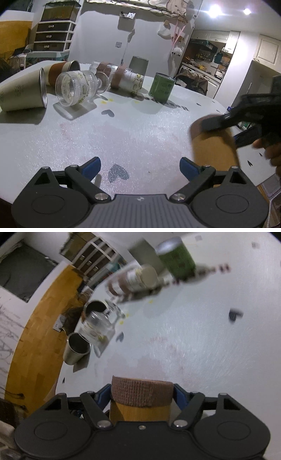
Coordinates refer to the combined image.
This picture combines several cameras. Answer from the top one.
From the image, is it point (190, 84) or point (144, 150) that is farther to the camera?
point (190, 84)

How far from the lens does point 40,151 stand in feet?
0.48

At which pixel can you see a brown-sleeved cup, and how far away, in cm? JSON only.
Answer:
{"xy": [61, 70], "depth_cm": 26.3}

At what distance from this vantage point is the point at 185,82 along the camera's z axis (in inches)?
53.90

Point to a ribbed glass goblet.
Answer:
(77, 89)

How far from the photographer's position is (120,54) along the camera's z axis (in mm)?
1130

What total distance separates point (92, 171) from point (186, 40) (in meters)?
1.48

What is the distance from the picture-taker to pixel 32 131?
0.548 ft

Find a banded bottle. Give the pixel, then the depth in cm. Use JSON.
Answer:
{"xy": [121, 79], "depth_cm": 37.1}

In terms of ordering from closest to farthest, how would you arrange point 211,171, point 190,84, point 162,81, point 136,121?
point 211,171
point 136,121
point 162,81
point 190,84

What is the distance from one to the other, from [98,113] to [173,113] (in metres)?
0.23

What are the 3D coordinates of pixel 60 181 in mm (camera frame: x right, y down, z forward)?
(-62, 42, 83)

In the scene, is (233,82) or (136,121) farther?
(233,82)

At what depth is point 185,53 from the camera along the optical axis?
3031mm

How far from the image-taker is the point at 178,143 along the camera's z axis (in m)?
0.27

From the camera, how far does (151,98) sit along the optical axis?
436 millimetres

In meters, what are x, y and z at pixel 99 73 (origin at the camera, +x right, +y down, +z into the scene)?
(-0.109, -0.145, 0.320)

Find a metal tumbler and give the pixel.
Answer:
(23, 93)

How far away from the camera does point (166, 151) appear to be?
238mm

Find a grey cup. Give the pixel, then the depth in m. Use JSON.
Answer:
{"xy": [139, 66], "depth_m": 0.433}

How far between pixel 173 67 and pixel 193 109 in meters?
0.99

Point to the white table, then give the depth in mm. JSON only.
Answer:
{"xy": [140, 137], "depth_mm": 250}

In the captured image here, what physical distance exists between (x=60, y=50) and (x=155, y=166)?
1152 mm
